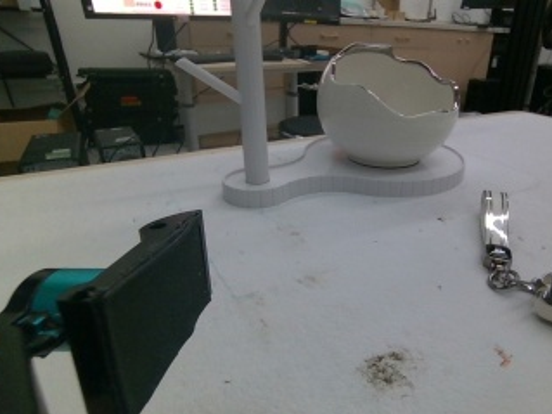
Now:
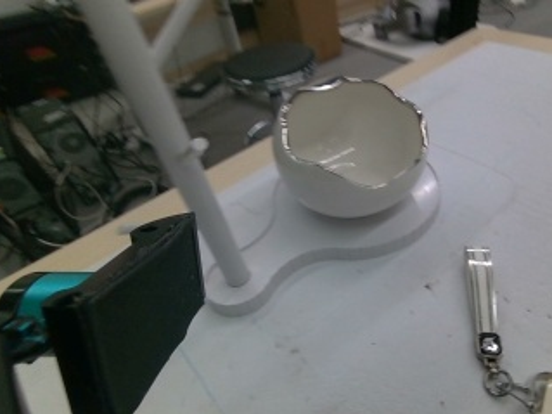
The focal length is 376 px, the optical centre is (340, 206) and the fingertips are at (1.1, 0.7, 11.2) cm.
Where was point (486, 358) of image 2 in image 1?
[494, 262]
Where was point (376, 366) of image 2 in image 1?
[375, 255]
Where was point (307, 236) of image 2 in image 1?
[330, 169]
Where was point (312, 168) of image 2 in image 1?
[353, 89]
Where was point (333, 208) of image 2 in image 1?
[361, 141]
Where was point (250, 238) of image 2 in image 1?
[277, 162]
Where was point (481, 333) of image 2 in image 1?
[491, 245]
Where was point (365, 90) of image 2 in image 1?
[407, 66]
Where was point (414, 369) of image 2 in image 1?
[414, 262]
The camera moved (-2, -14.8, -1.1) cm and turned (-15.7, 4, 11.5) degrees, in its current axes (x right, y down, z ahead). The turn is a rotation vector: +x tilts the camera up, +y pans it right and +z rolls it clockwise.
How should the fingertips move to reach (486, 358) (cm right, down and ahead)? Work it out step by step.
Match in image 1: (494, 262)
Lens distortion: small
With the camera's turn undone = (494, 262) rotated by (15.7, -4, -11.5) degrees = (463, 130)
Disparity in y = 130 - 358 = -228 px
Pixels from centre = 130 - 206 = -76 px
Depth = (focal length × move down - pixels from centre × move ahead) / disparity = (376 × (-14.8) - (-76) × (-1.1)) / (-228) = (-5564.8 - 83.6) / (-228) = -5648.4 / (-228) = 24.8 cm
Right of the camera ≈ 9.7 cm
Down from the camera ≈ 10.1 cm
Offset = (right, down, depth) - fingertips = (9.7, 10.1, 24.8) - (1.1, 0.7, 11.2) = (8.6, 9.4, 13.6) cm
Between the fingers? no
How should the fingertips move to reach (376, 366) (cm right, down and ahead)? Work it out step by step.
Match in image 1: (375, 255)
Lens distortion: small
With the camera's turn undone = (375, 255) rotated by (15.7, -4, -11.5) degrees = (347, 147)
Disparity in y = 147 - 366 = -219 px
Pixels from centre = 147 - 206 = -59 px
Depth = (focal length × move down - pixels from centre × move ahead) / disparity = (376 × (-14.8) - (-59) × (-1.1)) / (-219) = (-5564.8 - 64.9) / (-219) = -5629.7 / (-219) = 25.7 cm
Right of the camera = (x - centre x) × depth / focal length = (376 - 340) × 25.7 / 376 = 2.5 cm
Down from the camera = (y - centre y) × depth / focal length = (366 - 206) × 25.7 / 376 = 10.9 cm
Offset = (right, down, depth) - fingertips = (2.5, 10.9, 25.7) - (1.1, 0.7, 11.2) = (1.4, 10.2, 14.5) cm
Between the fingers? no
